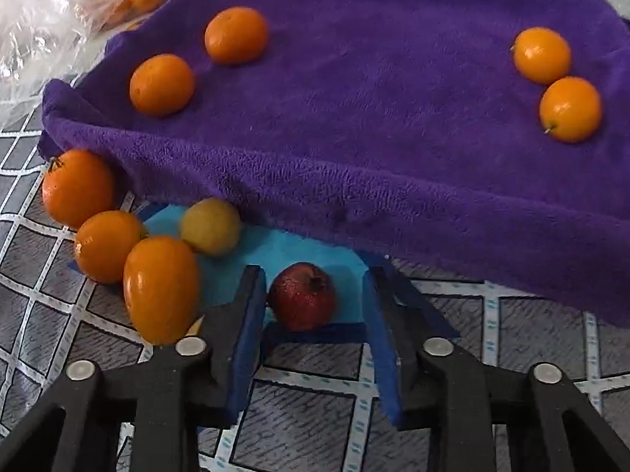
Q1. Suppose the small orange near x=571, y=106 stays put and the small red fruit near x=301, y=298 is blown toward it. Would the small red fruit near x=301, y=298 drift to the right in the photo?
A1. yes

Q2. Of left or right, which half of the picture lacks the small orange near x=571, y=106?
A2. left

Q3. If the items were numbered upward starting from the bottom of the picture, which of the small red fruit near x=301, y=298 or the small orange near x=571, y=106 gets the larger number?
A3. the small orange

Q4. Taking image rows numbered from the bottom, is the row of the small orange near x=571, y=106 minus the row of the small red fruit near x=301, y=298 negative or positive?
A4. positive

